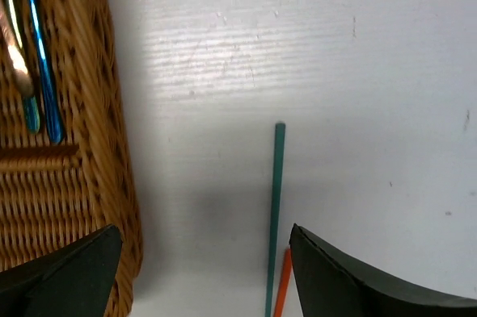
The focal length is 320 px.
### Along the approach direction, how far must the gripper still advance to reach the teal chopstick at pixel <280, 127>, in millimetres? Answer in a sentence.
Counting only the direction the gripper points, the teal chopstick at pixel <280, 127> is ahead of the jaw tips by 102 mm.

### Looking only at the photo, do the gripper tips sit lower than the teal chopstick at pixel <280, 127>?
Yes.

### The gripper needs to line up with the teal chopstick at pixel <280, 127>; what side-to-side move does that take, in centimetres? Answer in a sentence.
The TCP must translate sideways to align with the teal chopstick at pixel <280, 127>, by 5 cm to the right.

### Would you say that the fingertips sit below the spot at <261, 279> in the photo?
No.

